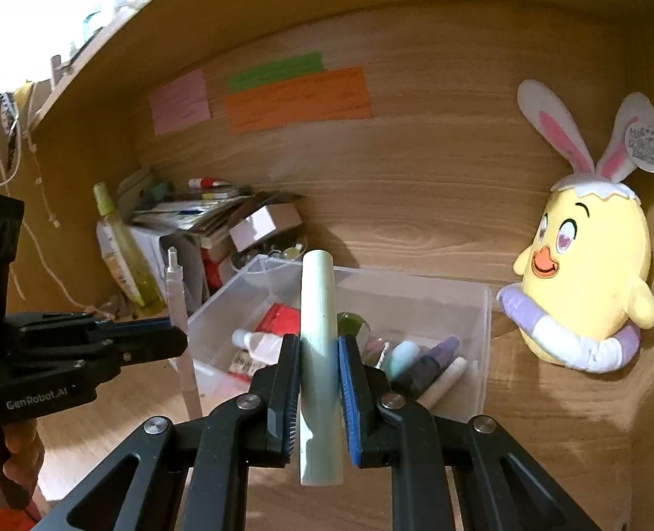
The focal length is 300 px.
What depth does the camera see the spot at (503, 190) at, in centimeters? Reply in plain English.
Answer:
From the lens, the spot at (503, 190) is about 29.6 centimeters away.
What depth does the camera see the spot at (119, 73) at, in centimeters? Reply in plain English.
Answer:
From the lens, the spot at (119, 73) is about 27.3 centimeters away.
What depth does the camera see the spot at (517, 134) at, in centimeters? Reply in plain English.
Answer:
From the lens, the spot at (517, 134) is about 25.4 centimeters away.
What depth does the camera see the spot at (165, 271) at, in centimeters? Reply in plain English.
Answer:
From the lens, the spot at (165, 271) is about 35.0 centimeters away.
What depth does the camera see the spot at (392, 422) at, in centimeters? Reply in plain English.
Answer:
From the lens, the spot at (392, 422) is about 7.2 centimeters away.
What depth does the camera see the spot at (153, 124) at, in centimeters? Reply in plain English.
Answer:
From the lens, the spot at (153, 124) is about 43.7 centimeters away.
